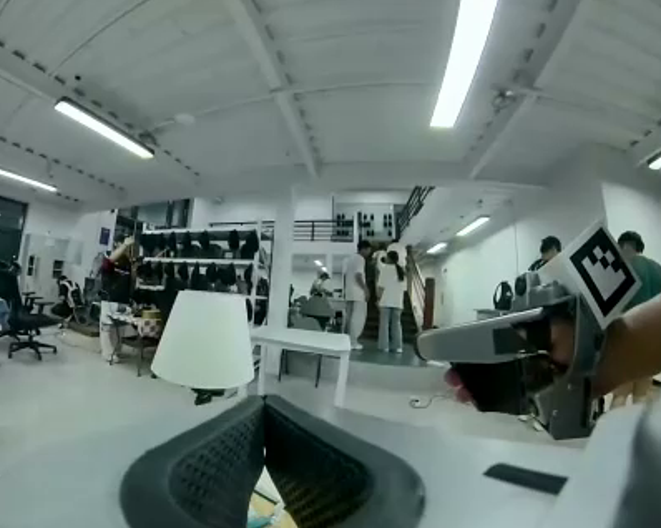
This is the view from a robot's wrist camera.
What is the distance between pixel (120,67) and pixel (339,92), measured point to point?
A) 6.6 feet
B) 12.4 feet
A)

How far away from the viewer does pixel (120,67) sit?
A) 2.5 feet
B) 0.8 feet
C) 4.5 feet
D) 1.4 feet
C)

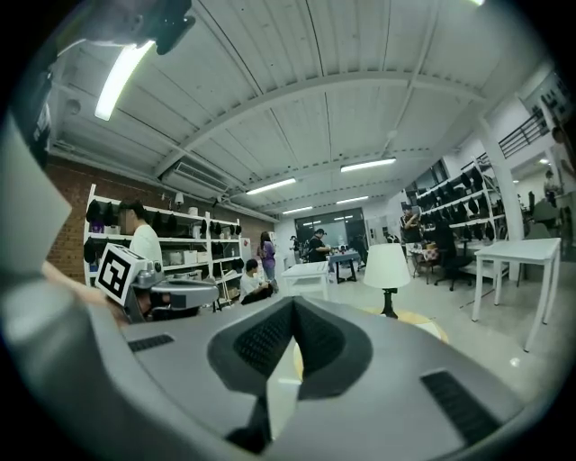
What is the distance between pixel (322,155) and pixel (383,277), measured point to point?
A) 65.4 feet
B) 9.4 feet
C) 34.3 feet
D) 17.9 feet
B)

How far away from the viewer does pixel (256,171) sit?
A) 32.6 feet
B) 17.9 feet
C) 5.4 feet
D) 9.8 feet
D)

